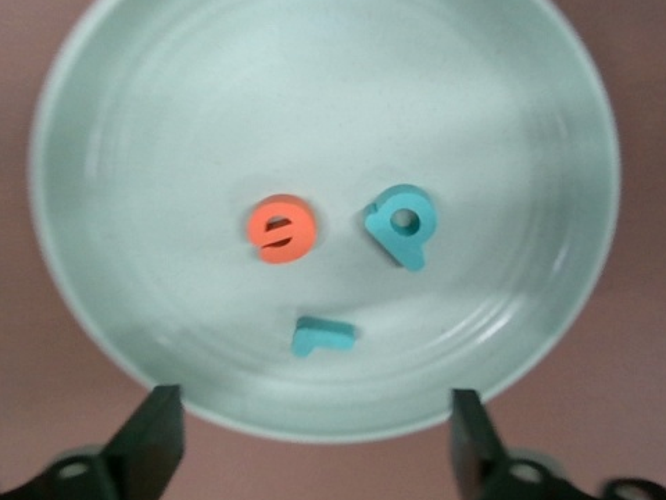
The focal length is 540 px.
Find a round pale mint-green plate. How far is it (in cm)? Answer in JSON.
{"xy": [329, 56], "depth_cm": 18.3}
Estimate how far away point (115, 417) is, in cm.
25.4
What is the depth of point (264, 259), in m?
0.21
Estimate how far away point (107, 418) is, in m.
0.26
